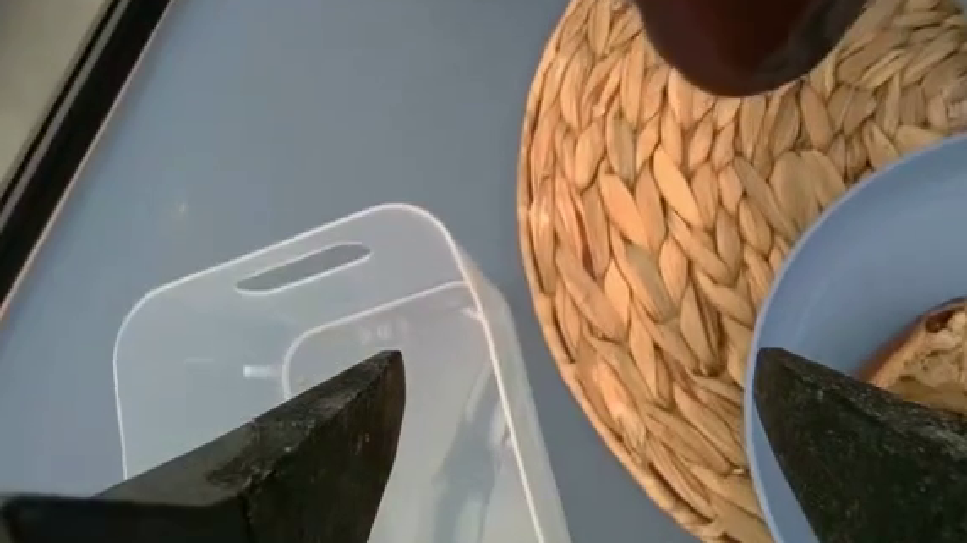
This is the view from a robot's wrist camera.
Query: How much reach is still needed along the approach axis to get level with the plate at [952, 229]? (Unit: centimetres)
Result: Approximately 9.2 cm.
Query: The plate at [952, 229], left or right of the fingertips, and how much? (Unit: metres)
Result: 0.136 m right, approximately.
